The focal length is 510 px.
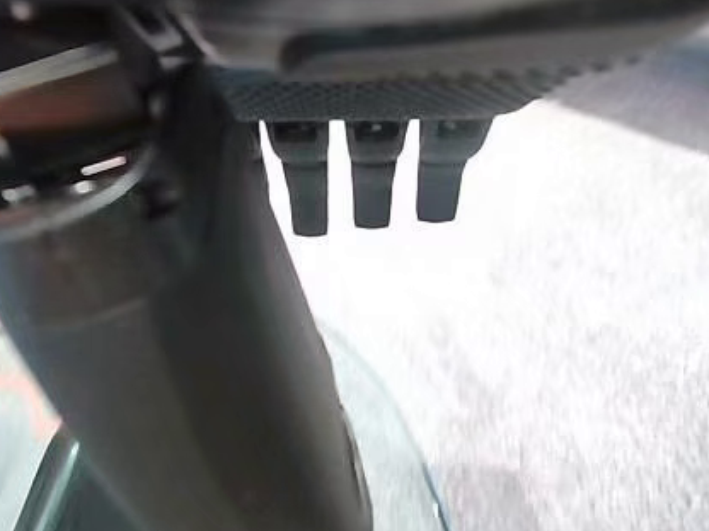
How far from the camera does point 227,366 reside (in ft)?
0.195

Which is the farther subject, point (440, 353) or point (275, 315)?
point (440, 353)

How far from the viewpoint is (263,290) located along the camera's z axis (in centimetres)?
6.2

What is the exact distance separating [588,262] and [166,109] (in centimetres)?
70.7

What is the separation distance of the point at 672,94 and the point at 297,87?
3.012 ft

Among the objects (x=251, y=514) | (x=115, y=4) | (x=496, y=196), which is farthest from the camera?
(x=496, y=196)

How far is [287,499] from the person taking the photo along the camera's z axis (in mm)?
72

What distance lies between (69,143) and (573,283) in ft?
2.267

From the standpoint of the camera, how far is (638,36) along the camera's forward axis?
5.4cm

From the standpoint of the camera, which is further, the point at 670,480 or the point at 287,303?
the point at 670,480

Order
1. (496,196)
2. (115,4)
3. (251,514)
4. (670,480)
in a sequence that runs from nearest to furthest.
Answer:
1. (115,4)
2. (251,514)
3. (670,480)
4. (496,196)

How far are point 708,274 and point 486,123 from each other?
0.648 m

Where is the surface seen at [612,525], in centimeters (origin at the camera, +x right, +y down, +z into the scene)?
(24.7, 24.9, 50.7)

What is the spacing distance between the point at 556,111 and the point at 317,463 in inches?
35.54

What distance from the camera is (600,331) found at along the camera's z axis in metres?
0.622

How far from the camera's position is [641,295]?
2.080 ft

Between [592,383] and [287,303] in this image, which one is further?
[592,383]

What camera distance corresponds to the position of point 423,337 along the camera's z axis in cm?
69.1

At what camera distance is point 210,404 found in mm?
60

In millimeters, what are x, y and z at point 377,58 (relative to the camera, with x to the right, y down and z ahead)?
(2, -22, 55)

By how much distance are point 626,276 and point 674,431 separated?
195 millimetres

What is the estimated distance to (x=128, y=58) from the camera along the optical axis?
0.051m

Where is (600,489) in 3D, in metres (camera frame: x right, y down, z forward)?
(0.245, 0.223, 0.527)
